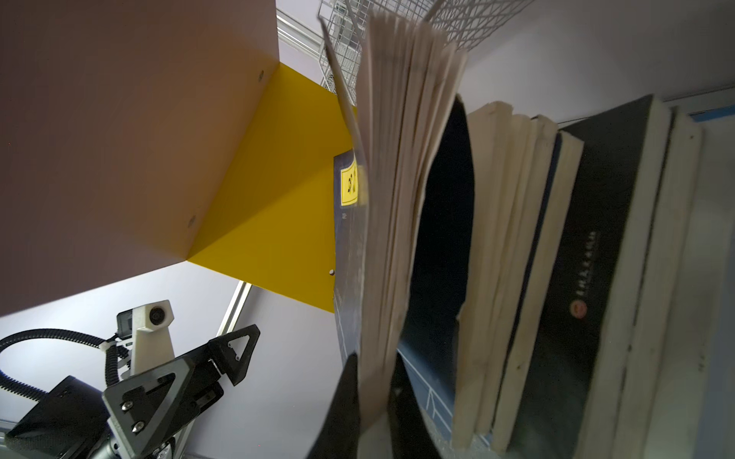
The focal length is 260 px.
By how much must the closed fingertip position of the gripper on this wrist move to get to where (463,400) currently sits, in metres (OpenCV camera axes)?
(0.037, 0.015, 0.006)

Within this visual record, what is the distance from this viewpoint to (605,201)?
0.332 ft

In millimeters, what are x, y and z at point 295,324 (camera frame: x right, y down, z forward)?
(-202, 260, 688)

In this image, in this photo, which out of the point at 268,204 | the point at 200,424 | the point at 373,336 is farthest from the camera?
the point at 200,424

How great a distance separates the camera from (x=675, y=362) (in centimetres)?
9.0

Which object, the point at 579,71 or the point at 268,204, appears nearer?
the point at 268,204

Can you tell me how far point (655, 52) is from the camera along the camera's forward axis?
26.8cm

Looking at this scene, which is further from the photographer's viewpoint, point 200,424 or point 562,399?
point 200,424

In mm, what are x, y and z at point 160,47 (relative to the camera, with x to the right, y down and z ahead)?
(-83, -64, 101)

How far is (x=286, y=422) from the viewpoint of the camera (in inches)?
28.15

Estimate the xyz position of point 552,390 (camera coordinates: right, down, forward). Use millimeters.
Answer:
(68, 59, 96)

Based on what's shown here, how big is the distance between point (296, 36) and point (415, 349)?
24.81 inches

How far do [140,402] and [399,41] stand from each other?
0.353 metres

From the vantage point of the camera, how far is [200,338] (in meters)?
0.646

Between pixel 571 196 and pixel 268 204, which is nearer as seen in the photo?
pixel 571 196

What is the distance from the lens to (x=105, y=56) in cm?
8.1

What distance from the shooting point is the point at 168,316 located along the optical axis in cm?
32.8

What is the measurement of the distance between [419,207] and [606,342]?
0.081m

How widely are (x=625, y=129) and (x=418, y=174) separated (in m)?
0.099

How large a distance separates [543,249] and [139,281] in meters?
0.797

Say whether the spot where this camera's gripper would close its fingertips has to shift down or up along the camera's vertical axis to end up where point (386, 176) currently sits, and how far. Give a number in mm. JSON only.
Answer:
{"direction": "up", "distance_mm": 62}

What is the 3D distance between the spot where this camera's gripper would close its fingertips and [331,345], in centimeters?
69.0

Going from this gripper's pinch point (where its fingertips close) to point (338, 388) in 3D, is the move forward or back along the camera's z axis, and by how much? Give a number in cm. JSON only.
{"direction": "back", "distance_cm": 2.1}

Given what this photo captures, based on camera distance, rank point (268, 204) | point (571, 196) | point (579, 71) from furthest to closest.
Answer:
point (579, 71) → point (268, 204) → point (571, 196)

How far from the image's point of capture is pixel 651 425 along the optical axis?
90mm

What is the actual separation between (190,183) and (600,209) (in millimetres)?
229

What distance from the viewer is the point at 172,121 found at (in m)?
0.129
